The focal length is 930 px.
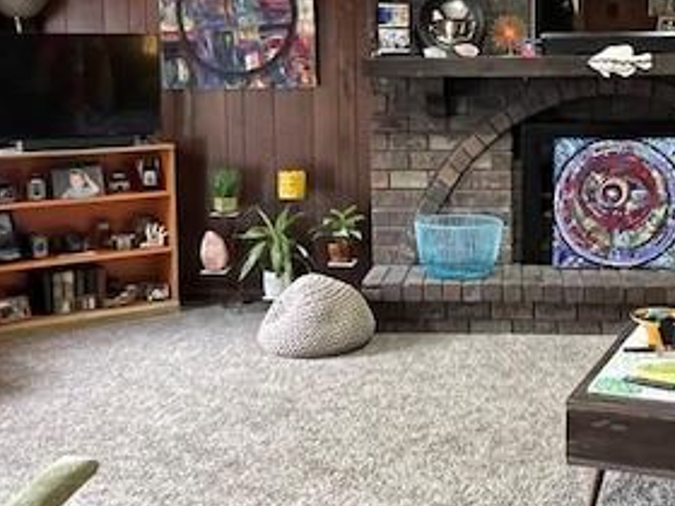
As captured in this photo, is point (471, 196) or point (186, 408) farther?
point (471, 196)

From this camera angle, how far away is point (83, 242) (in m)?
5.06

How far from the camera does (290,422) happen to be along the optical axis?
355 cm

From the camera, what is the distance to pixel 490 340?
4442mm

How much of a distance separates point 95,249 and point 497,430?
2604mm

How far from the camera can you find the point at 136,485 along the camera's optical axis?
3.13 m

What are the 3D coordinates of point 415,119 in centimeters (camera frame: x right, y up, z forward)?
(41, 70, 478)

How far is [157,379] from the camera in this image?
4.10m

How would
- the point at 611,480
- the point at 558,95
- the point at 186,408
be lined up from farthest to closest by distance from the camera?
the point at 558,95 > the point at 186,408 > the point at 611,480

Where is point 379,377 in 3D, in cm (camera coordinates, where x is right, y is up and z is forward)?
(19, -52, 399)

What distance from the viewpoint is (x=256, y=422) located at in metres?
3.57

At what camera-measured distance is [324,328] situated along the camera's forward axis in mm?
4245

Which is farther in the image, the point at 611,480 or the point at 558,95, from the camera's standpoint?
the point at 558,95

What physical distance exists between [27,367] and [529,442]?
230 centimetres

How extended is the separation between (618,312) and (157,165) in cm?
253

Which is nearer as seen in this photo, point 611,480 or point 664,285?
point 611,480

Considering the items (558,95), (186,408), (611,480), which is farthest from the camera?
(558,95)

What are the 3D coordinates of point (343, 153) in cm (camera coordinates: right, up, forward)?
(4, 55, 503)

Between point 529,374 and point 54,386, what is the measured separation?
1973mm

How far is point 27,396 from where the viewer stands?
13.1 ft

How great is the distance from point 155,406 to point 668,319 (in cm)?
199

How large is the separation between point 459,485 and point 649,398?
720 millimetres

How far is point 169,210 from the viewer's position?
5.08 metres
